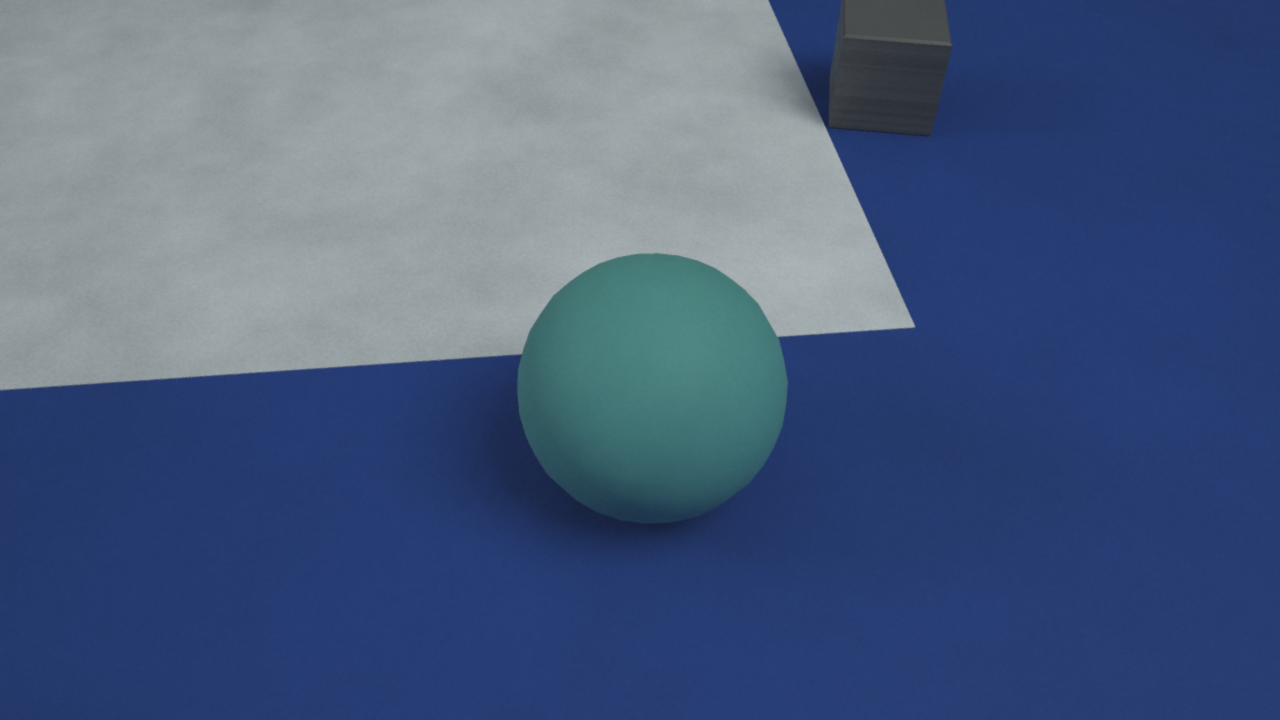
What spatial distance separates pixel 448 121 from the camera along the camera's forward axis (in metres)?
0.352

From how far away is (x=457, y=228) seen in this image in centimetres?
30.9

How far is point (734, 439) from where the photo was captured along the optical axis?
0.202m

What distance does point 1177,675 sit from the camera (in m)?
0.208

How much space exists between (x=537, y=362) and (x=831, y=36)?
0.246 metres

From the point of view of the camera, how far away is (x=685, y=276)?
0.207m

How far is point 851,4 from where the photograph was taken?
0.344 meters

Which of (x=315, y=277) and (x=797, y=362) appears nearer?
(x=797, y=362)

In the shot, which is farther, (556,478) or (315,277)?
(315,277)

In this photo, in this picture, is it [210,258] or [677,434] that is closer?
[677,434]

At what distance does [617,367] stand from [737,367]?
2.3 centimetres

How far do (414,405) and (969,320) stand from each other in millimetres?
148

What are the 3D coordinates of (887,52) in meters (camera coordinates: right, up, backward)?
(0.078, 0.096, -0.331)

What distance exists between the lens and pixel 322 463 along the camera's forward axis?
244 mm

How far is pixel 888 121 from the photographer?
347mm

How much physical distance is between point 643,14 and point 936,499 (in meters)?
0.247

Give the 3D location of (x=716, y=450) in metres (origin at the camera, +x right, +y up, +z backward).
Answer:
(0.015, -0.017, -0.200)
